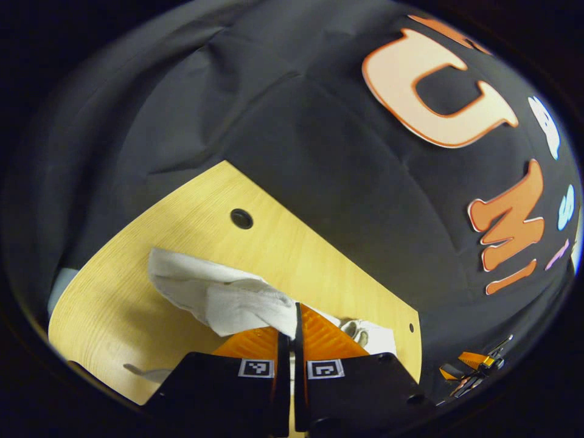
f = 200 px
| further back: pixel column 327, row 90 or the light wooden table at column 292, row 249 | The light wooden table at column 292, row 249 |
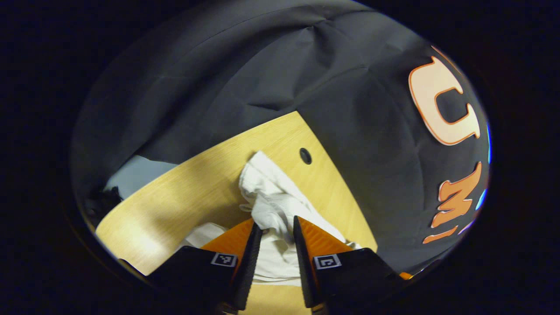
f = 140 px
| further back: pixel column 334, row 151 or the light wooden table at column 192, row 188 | Pixel column 334, row 151 |
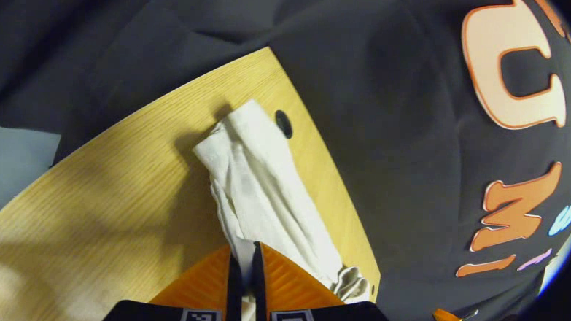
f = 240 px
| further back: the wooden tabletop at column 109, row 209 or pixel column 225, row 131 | Pixel column 225, row 131 |
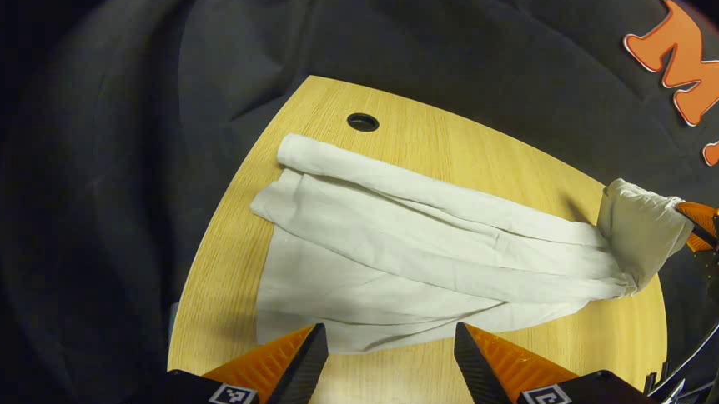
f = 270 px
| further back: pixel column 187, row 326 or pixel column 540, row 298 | Pixel column 540, row 298 |
